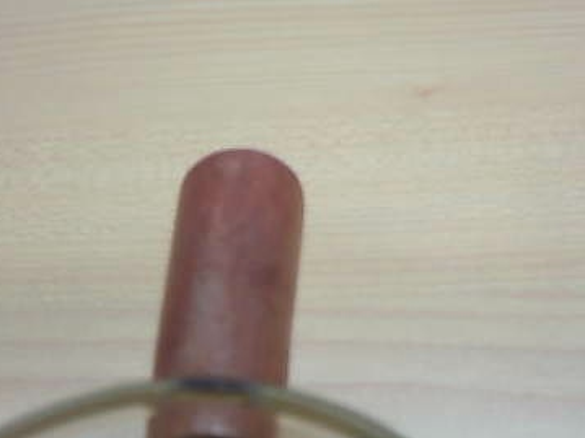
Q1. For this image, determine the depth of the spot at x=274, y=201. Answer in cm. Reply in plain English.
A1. From where the picture was taken, the spot at x=274, y=201 is about 9.6 cm away.

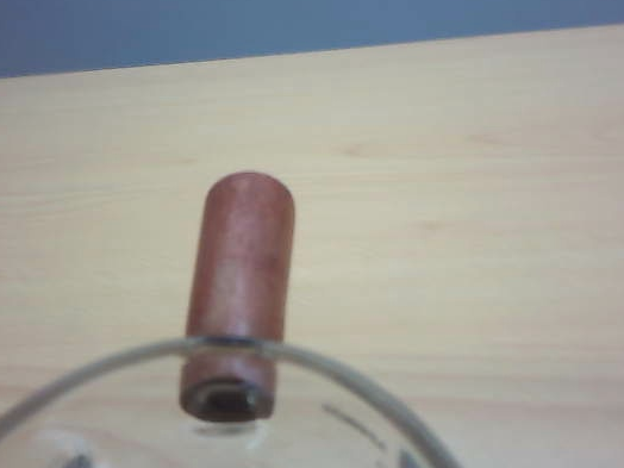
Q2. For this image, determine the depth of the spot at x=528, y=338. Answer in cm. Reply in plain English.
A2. From where the picture was taken, the spot at x=528, y=338 is about 17.5 cm away.

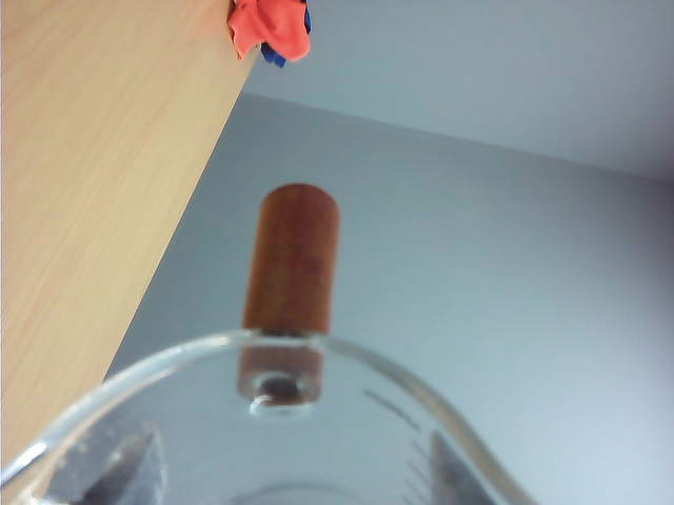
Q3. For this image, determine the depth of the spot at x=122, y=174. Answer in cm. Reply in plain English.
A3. From where the picture was taken, the spot at x=122, y=174 is about 52.5 cm away.

